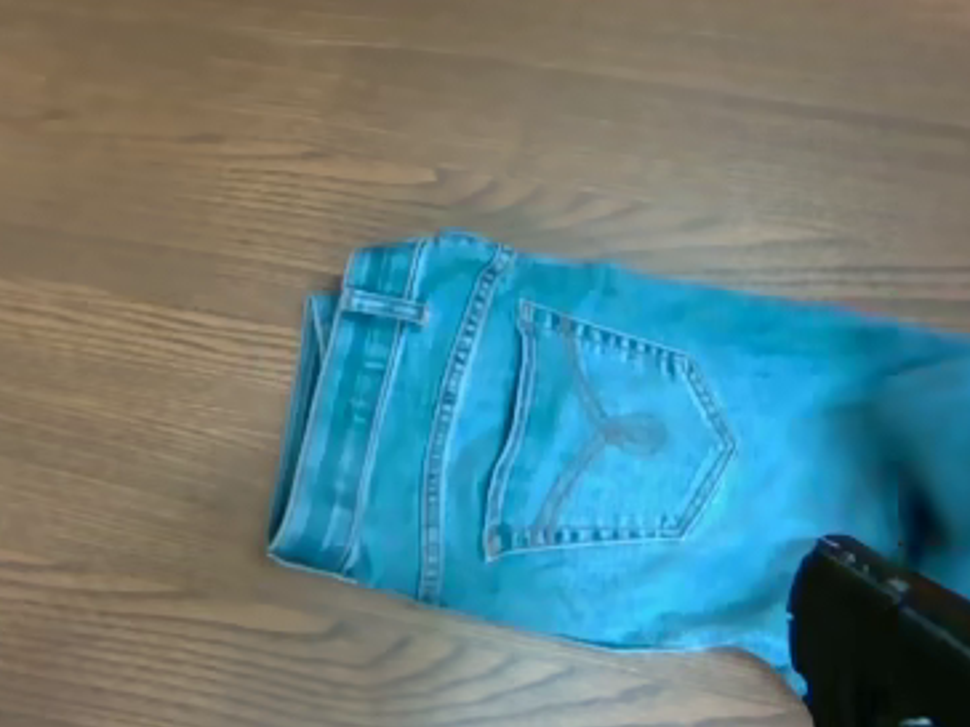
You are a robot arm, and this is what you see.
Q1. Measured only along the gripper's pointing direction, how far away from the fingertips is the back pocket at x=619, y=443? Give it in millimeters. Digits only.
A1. 338

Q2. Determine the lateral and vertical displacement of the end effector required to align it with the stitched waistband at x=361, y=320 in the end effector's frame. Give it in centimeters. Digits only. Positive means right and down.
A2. -1.8, 19.7

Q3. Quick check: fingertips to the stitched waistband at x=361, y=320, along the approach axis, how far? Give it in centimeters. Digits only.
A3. 39.3

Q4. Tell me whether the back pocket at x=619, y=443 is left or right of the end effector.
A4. right

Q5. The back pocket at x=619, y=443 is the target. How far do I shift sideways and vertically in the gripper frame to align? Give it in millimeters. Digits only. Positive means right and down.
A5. 134, 248

